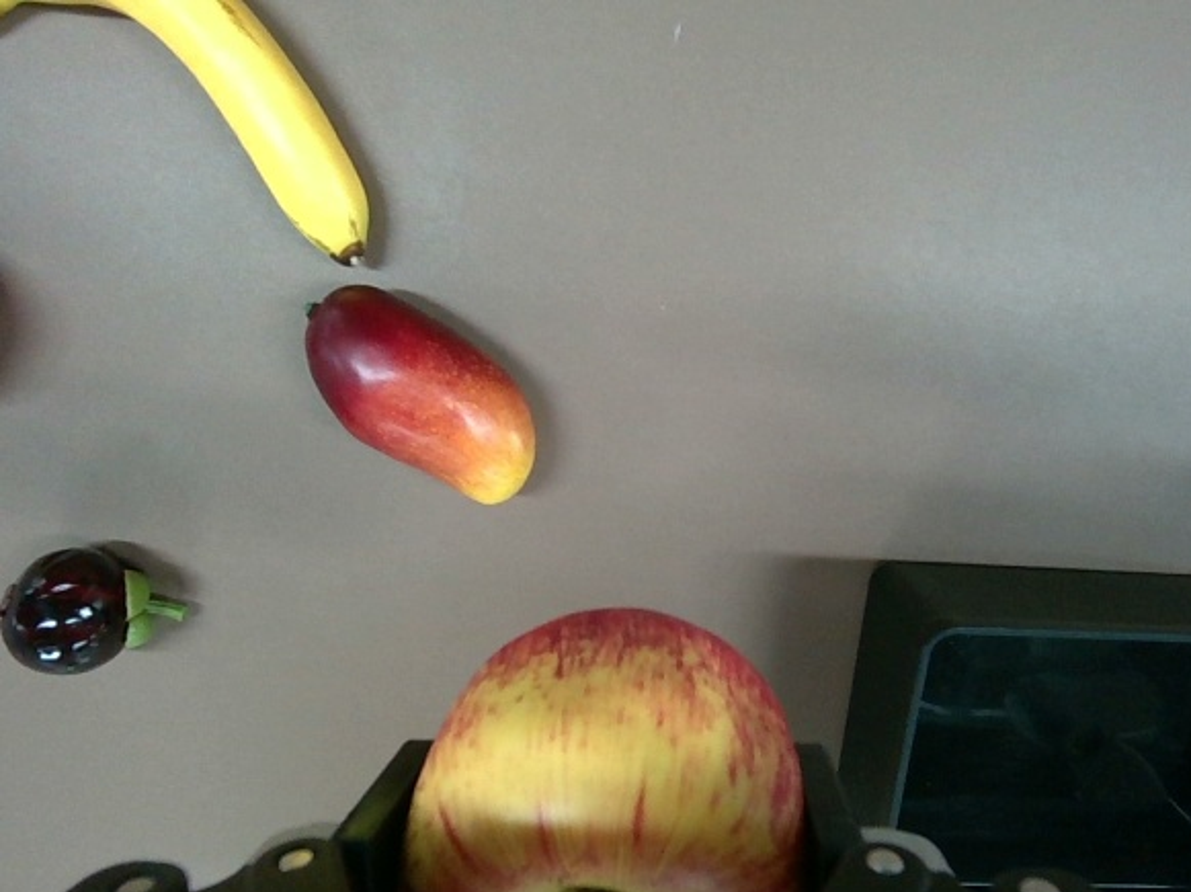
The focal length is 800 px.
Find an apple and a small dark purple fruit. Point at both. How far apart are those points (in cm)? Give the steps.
Apple: pixel (603, 829), depth ≈ 11.3 cm
Small dark purple fruit: pixel (78, 605), depth ≈ 38.1 cm
Gap across the image ≈ 27.4 cm
Depth gap = 38.1 - 11.3 = 26.8 cm
Total distance = √(gap across the image² + depth gap²) = √(27.4² + 26.8²) = 38.3 cm
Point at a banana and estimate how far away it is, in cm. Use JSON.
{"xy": [220, 42], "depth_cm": 32.1}
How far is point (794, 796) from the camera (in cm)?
12.7
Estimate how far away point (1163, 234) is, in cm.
40.1
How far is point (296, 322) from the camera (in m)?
0.391
